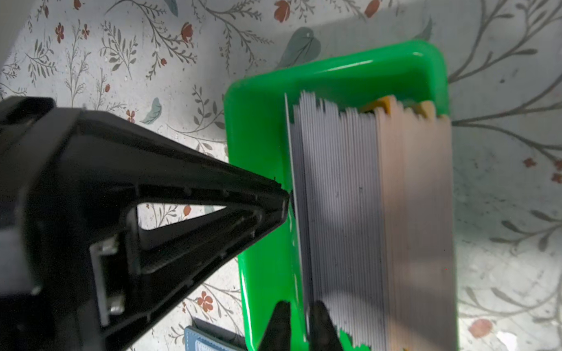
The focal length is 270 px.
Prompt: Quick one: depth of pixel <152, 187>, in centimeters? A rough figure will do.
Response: It's 9 cm away.

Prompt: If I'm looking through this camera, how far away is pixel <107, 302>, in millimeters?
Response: 88 mm.

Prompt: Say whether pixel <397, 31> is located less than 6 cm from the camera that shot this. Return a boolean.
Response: false

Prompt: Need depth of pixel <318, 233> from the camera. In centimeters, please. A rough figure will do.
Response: 11 cm or so.

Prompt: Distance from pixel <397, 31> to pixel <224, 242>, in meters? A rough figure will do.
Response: Somewhere around 0.12 m.

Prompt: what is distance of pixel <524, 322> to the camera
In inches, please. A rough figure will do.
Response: That's 5 in.

